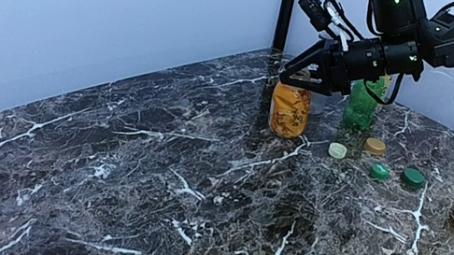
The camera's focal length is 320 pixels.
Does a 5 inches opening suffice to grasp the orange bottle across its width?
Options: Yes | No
Yes
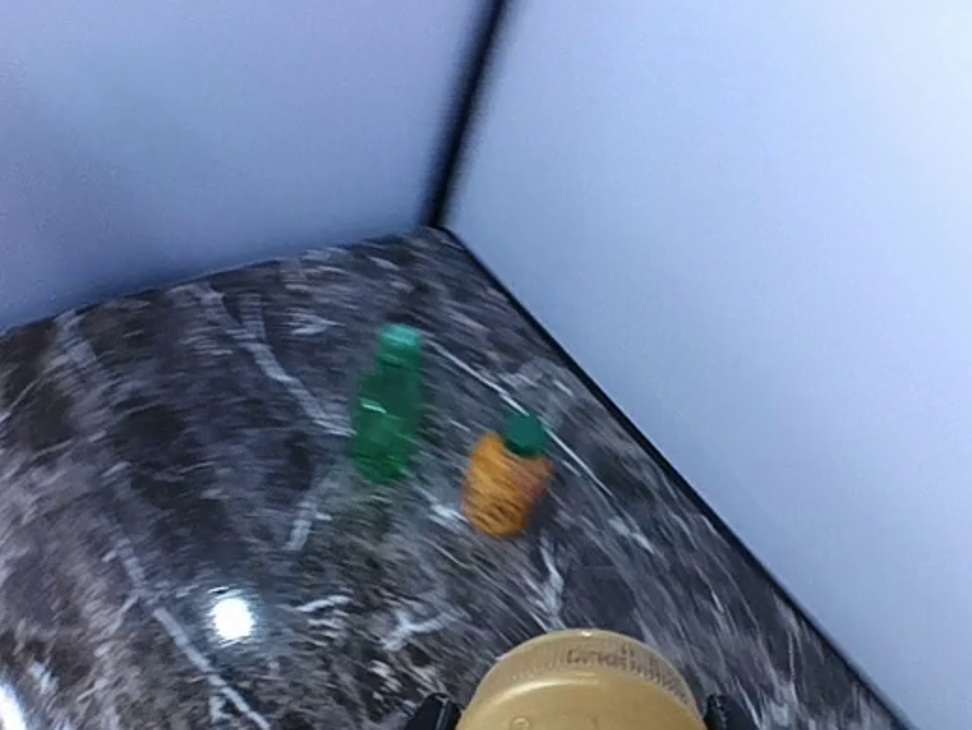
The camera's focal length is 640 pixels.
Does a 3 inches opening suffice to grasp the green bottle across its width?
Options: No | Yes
Yes
